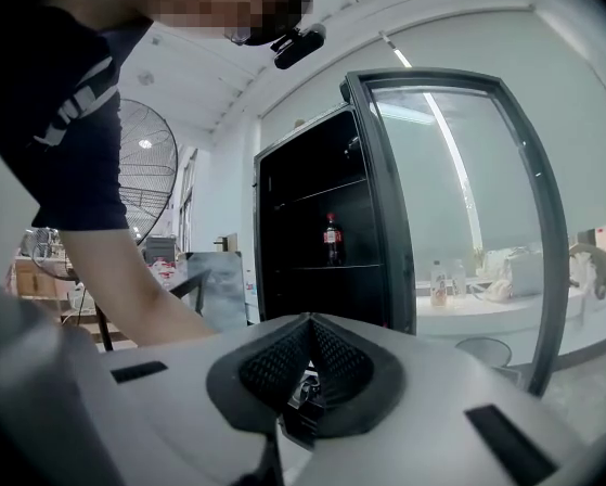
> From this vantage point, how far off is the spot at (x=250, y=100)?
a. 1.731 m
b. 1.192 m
a.
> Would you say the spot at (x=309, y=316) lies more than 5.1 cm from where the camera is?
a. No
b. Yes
b.
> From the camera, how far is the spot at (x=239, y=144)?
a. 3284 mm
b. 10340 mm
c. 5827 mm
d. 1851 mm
d.
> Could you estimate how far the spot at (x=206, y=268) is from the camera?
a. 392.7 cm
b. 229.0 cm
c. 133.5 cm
c.
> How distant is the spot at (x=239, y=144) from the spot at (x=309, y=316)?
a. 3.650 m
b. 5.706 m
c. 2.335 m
c.
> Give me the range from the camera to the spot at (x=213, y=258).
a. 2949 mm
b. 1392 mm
b.
